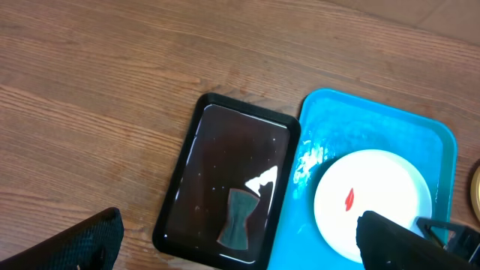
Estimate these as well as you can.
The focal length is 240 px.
The horizontal offset in the image from the tool tip to the tray at x=349, y=124 is 21 centimetres to the right.
